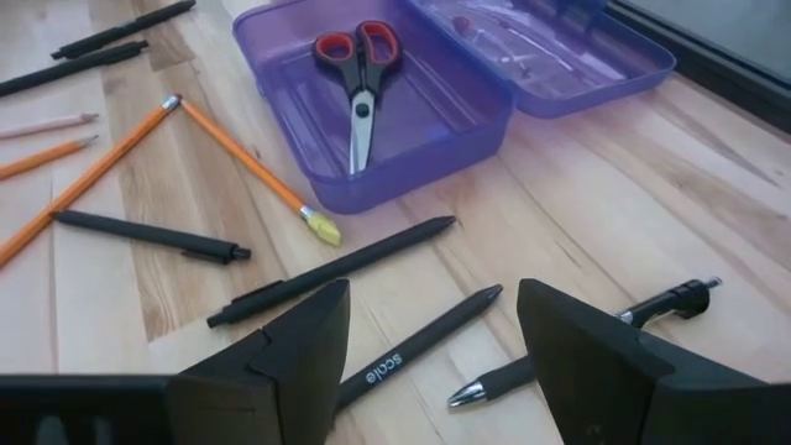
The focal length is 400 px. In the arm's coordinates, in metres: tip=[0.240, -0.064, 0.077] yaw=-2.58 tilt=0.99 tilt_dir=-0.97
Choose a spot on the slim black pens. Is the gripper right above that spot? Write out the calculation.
Slim black pens: pixel (414, 340)
Spot straight below the gripper: (433, 386)
Gap right in the image ~ -0.009 m
Gap up in the image ~ 0.020 m
Image right, in the arm's axes = (cos(yaw), sin(yaw)) = (cos(-2.58), sin(-2.58)) = (-0.846, -0.533)
Image up, in the arm's axes = (-sin(yaw), cos(yaw)) = (0.533, -0.846)
Move = gap right * image right + gap up * image up = -0.009 * (-0.846, -0.533) + 0.020 * (0.533, -0.846) = (0.018, -0.012) m
Target = tip + move = (0.240, -0.064) + (0.018, -0.012) = (0.258, -0.076) m
Distance to move = sqrt(0.018**2 + (-0.012)**2) = 0.022 m
Lined up (within 0.02 m)? 0.022 >= 0.02, so no
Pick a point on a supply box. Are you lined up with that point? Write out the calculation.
Supply box: pixel (408, 129)
Spot straight below the gripper: (433, 386)
Gap right in the image ~ -0.010 m
Gap up in the image ~ 0.175 m
Image right, in the arm's axes = (cos(yaw), sin(yaw)) = (cos(-2.58), sin(-2.58)) = (-0.846, -0.533)
Image up, in the arm's axes = (-sin(yaw), cos(yaw)) = (0.533, -0.846)
Move = gap right * image right + gap up * image up = -0.010 * (-0.846, -0.533) + 0.175 * (0.533, -0.846) = (0.102, -0.143) m
Target = tip + move = (0.240, -0.064) + (0.102, -0.143) = (0.342, -0.207) m
Distance to move = sqrt(0.102**2 + (-0.143)**2) = 0.176 m
Lined up (within 0.02 m)? 0.176 >= 0.02, so no
